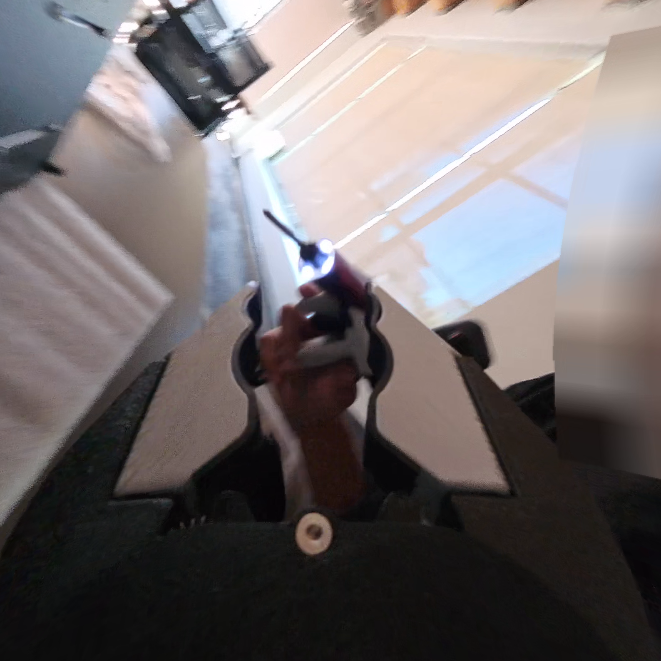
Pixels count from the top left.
<question>what is distance between the spot at pixel x=50, y=460 and the red screwdriver located at x=341, y=276</question>
<answer>Around 0.14 metres, point to point.</answer>
<question>The red screwdriver located at x=341, y=276 is how far from the camera?</question>
<answer>0.16 metres or so.</answer>
<question>The spot at pixel x=518, y=252 is how far from the camera?</question>
<answer>Depth: 1.73 metres.</answer>
<question>Could you estimate how far the spot at pixel x=406, y=269 is from the camera?</question>
<answer>It's 2.09 metres away.</answer>
<question>Which lies at a shorter distance from the camera: the spot at pixel x=402, y=189 or the spot at pixel x=157, y=73?</question>
<answer>It's the spot at pixel x=157, y=73.</answer>
